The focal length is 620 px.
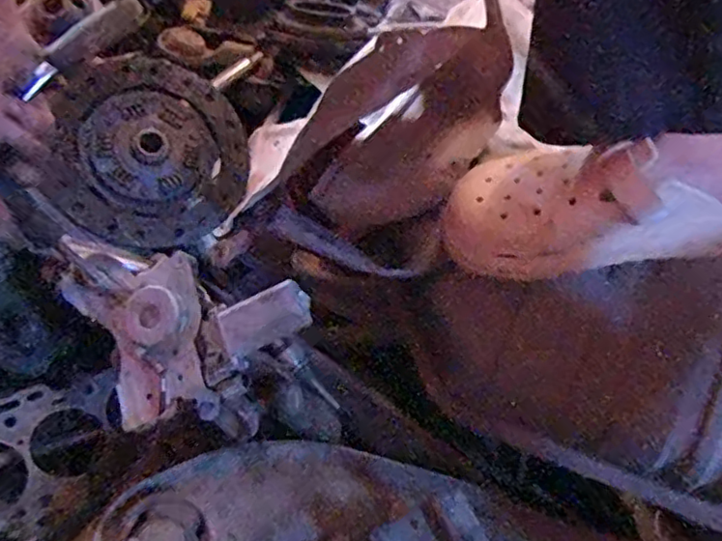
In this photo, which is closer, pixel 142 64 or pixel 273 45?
pixel 142 64

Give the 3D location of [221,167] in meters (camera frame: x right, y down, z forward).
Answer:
(-0.136, -0.101, 0.603)

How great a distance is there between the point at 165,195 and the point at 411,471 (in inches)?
12.98

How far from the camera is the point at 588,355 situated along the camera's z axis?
1.628 feet

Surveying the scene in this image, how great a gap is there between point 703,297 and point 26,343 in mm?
609

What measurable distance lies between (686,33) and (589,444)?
0.306 m

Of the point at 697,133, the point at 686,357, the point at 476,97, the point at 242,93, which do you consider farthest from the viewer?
the point at 242,93

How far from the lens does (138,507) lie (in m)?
0.471

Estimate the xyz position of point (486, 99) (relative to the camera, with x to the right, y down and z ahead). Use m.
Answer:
(0.114, -0.156, 0.562)

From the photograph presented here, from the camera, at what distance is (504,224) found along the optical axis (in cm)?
45.6

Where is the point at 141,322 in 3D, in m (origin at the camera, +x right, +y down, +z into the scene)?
(-0.170, 0.040, 0.477)

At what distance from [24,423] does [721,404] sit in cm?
59.0

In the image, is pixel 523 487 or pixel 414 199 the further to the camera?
pixel 414 199

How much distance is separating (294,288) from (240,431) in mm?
127

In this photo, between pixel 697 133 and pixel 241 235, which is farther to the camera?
pixel 241 235

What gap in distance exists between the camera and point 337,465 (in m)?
0.496

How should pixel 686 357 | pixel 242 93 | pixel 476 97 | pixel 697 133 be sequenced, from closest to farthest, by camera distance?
pixel 697 133, pixel 686 357, pixel 476 97, pixel 242 93

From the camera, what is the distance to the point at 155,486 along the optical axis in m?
0.481

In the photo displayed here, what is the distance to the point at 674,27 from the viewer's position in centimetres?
39.6

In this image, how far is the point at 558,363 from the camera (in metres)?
0.505

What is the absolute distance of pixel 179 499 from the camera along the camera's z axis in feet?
1.574

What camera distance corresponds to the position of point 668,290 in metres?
0.474

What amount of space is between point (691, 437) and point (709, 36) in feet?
0.915
